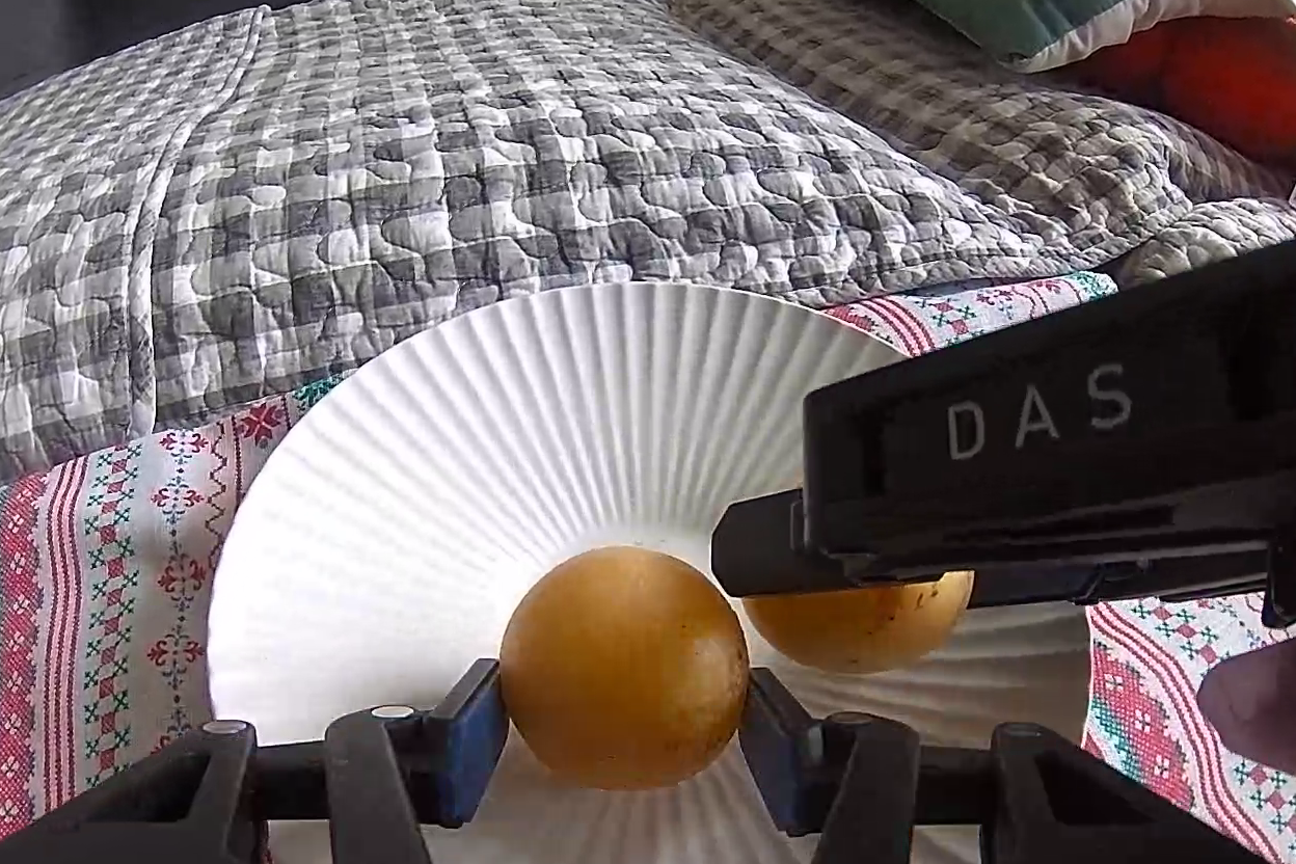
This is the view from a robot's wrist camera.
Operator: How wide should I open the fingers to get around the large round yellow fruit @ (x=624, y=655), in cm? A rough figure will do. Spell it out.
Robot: Four centimetres.
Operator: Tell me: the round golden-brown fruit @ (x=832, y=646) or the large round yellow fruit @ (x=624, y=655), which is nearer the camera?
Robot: The large round yellow fruit.
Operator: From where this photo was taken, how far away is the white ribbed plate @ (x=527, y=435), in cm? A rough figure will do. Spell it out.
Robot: Twenty-three centimetres.
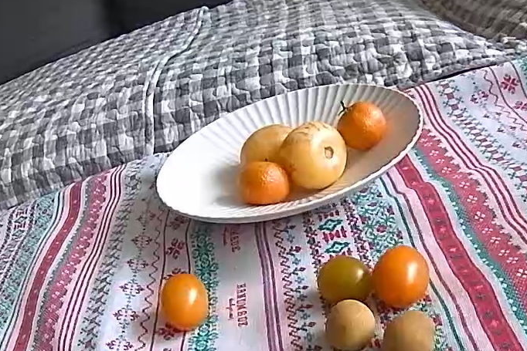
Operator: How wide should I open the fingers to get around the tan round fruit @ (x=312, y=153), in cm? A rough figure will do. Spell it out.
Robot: Five centimetres.
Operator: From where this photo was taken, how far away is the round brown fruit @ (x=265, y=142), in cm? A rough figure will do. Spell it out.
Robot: Forty-four centimetres.
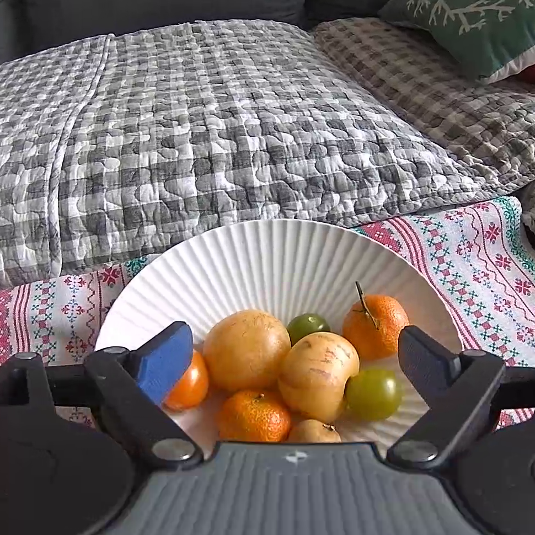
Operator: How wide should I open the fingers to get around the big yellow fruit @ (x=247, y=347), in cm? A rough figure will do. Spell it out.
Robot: Five centimetres.
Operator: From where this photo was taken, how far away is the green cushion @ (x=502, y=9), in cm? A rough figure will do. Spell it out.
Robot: Thirty-nine centimetres.
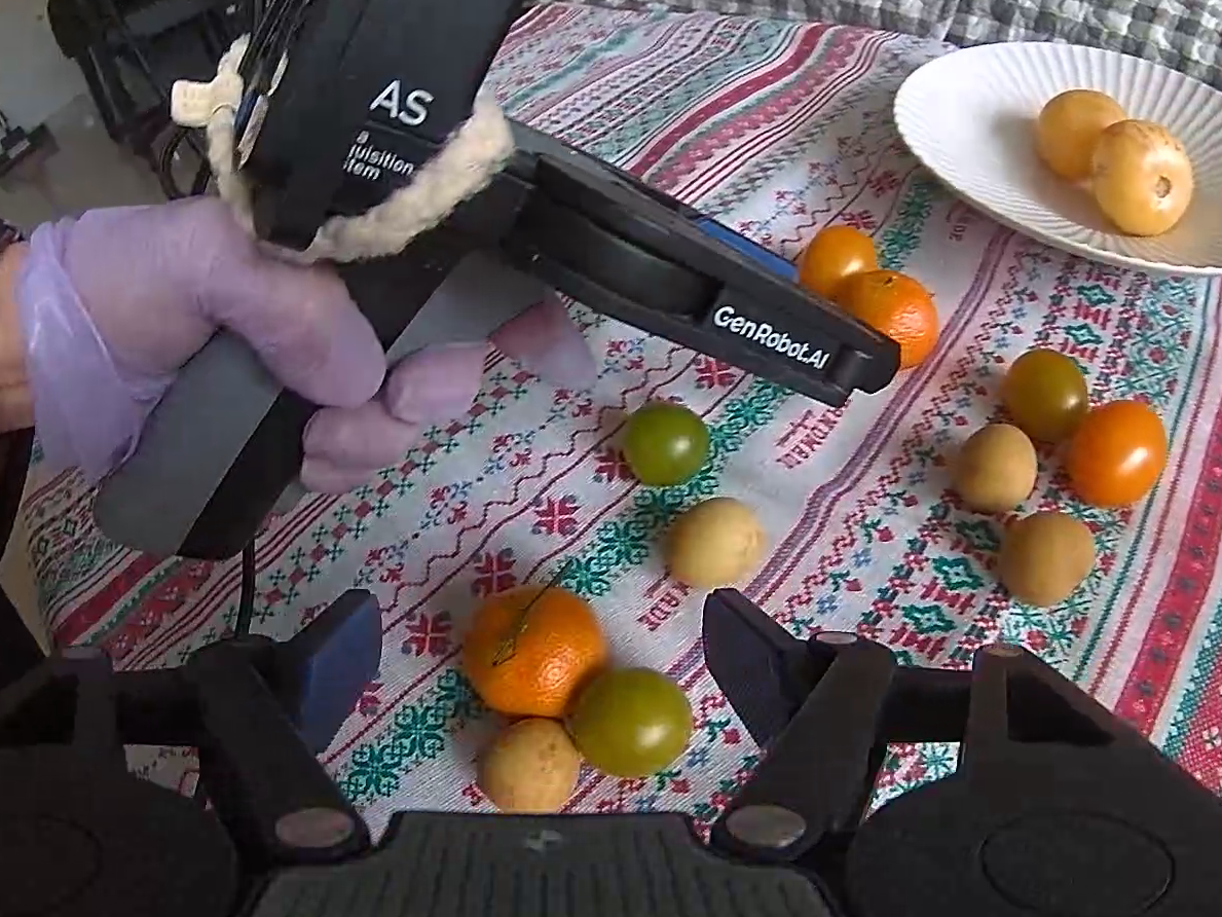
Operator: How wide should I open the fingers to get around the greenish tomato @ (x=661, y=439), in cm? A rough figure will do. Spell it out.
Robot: Three centimetres.
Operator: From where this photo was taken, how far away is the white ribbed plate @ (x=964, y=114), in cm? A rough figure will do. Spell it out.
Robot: Thirty-two centimetres.
